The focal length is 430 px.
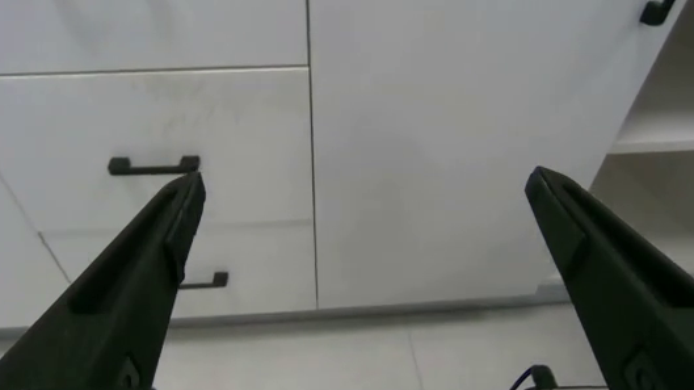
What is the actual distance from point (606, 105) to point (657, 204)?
51.7 centimetres

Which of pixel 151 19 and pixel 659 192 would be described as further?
pixel 659 192

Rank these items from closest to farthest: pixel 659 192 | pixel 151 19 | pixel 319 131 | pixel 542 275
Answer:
1. pixel 151 19
2. pixel 319 131
3. pixel 542 275
4. pixel 659 192

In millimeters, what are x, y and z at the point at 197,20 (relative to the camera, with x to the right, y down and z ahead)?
(-145, -168, 417)

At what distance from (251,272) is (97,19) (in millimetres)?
382

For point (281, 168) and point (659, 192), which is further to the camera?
point (659, 192)

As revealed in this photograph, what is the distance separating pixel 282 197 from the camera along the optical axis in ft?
1.840

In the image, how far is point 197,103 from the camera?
46.7 cm

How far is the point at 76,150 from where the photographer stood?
0.491 metres

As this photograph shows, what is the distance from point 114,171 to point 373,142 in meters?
0.303

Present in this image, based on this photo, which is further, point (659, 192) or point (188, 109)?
point (659, 192)

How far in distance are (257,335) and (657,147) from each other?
70.6 cm

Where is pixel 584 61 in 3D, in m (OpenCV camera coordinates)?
(0.263, -0.148, 0.486)

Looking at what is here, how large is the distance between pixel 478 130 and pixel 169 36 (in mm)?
358

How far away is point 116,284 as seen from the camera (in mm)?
88

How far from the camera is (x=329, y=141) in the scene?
0.515m

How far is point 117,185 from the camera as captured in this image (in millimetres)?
525

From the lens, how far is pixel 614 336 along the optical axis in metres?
0.093

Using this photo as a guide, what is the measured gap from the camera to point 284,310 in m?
0.713

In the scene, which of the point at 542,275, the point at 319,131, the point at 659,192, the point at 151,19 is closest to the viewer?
the point at 151,19

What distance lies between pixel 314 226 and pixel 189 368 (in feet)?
1.237

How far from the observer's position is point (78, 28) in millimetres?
412

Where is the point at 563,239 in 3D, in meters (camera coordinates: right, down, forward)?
(0.057, 0.012, 0.114)
